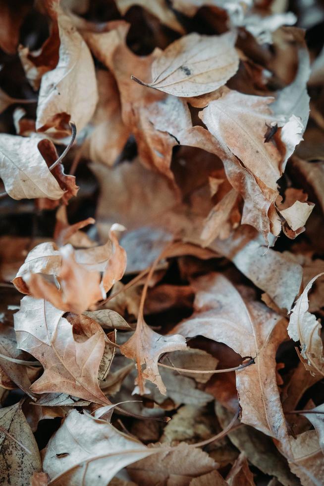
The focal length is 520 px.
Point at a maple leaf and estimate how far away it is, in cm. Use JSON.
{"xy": [60, 350], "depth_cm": 28.7}
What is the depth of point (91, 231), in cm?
37.6
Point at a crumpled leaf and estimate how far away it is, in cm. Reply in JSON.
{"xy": [244, 343], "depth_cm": 30.1}
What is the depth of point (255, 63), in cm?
37.4
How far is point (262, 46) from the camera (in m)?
0.377
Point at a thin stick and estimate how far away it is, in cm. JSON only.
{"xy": [208, 371], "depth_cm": 29.6}
